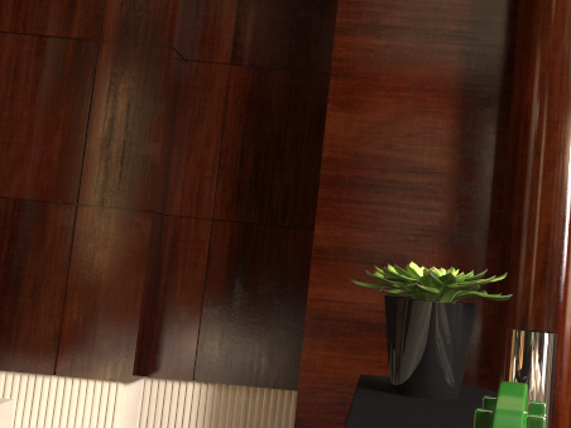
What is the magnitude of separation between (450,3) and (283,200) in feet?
3.43

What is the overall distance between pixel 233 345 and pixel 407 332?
2672 mm

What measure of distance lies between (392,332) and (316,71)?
2717 mm

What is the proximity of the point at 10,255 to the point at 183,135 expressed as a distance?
0.77 meters

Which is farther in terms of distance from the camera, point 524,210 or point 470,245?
point 470,245

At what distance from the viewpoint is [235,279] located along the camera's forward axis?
4352mm

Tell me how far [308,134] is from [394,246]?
78 cm

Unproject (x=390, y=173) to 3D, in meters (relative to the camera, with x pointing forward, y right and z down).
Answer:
(3.76, 0.35, -0.14)

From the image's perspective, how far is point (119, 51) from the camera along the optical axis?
13.7 ft

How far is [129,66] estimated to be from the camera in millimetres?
4183

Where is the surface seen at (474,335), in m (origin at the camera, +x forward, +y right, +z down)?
(3.71, 0.62, 0.40)

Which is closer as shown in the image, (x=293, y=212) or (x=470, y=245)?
(x=470, y=245)

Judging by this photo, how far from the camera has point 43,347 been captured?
4157 millimetres

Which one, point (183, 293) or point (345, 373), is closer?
point (345, 373)

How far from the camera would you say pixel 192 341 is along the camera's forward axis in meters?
4.35

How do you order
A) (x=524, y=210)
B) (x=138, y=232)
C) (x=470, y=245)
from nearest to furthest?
(x=524, y=210) < (x=470, y=245) < (x=138, y=232)

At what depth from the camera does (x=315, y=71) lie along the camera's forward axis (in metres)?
4.37

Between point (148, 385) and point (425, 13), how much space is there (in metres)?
1.76

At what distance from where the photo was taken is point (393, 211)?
3.75 m

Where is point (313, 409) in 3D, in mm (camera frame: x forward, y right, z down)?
(3744, 97, 636)

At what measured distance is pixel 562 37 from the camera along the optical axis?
3.35 m

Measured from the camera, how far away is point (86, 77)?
4.20m

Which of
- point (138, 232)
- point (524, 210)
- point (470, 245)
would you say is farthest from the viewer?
point (138, 232)
